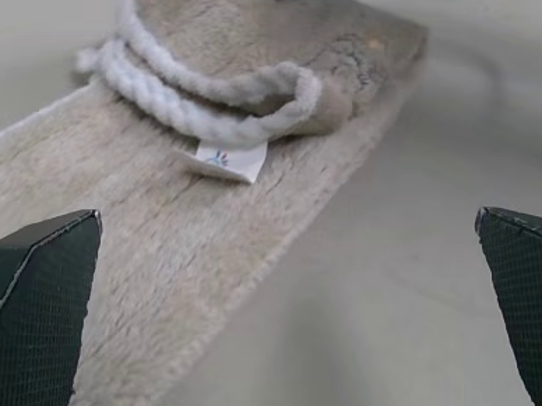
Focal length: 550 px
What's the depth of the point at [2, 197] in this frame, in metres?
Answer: 0.171 m
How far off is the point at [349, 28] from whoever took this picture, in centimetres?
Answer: 24.1 cm
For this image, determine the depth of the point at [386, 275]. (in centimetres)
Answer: 17.1 cm
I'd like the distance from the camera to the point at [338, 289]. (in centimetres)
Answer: 16.4 cm
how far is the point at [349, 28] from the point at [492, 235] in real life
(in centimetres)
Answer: 16.2 cm
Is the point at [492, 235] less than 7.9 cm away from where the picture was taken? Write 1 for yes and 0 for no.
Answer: 0
